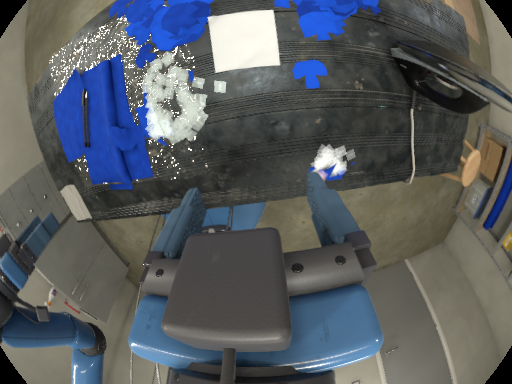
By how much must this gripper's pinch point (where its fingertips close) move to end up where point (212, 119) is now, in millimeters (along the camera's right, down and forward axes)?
(-76, -132, 143)

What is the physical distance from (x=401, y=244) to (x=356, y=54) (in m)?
2.092

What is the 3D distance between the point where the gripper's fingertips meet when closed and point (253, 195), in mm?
234

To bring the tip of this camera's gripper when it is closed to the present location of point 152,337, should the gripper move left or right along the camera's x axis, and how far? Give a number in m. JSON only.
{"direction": "left", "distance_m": 0.035}

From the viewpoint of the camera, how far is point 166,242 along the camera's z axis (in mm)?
99

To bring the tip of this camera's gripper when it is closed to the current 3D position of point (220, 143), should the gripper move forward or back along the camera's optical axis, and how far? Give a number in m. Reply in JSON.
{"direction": "forward", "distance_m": 0.168}

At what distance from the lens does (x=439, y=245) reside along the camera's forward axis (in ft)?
5.280

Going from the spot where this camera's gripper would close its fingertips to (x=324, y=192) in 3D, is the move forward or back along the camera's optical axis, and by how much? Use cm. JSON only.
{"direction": "back", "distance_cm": 4.0}

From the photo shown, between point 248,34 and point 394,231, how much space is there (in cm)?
188.4

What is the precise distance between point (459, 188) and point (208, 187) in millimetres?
2521

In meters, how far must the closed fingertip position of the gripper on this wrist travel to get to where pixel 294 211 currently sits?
1.068

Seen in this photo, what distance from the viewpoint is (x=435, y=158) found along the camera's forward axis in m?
0.327

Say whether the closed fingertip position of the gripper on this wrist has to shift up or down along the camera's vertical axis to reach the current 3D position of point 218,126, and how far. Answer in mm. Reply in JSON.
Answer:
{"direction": "up", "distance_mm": 121}

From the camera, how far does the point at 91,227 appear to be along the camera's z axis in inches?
45.97

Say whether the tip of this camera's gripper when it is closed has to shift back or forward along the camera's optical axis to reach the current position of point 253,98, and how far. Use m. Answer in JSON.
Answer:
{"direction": "forward", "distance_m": 0.124}

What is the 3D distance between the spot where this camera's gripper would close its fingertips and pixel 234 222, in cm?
73.9

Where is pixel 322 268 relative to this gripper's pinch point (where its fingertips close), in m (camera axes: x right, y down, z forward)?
(0.028, 0.028, -0.097)

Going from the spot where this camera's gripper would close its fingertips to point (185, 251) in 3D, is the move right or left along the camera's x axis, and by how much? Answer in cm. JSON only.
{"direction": "left", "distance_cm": 2.0}

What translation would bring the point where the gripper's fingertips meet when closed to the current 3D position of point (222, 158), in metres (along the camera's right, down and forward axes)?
(-0.063, -0.067, 0.185)

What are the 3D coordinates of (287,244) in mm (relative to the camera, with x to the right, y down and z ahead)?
(249, 416, 1370)
